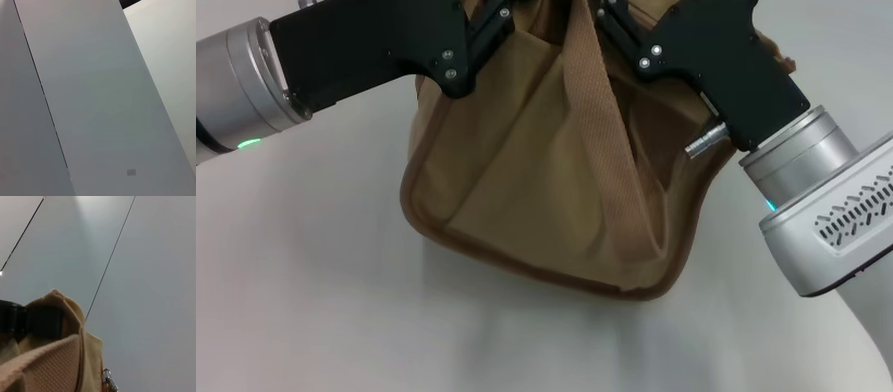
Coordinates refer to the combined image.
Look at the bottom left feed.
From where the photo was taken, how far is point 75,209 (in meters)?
0.864

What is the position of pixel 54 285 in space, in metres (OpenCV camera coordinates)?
(-0.125, -0.024, 0.713)

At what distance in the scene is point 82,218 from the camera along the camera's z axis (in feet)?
2.688

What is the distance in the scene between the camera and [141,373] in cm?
49.0

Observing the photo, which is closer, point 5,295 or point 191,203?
point 191,203

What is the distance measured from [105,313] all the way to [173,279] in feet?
0.567

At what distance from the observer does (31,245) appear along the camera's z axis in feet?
2.841

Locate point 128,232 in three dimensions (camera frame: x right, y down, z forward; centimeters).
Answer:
(8.5, -17.2, 69.9)

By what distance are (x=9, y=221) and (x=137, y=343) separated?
25.22 inches

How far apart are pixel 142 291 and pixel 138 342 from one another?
12.4cm

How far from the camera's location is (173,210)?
2.198 feet

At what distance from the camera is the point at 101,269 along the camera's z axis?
669 mm

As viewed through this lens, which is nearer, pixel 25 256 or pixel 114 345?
pixel 114 345

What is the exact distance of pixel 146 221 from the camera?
691 millimetres

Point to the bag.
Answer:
(59, 360)

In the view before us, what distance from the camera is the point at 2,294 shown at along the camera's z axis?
0.797 metres

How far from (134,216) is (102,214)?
0.118m

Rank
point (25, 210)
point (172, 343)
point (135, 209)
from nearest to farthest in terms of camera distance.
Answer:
point (172, 343), point (135, 209), point (25, 210)
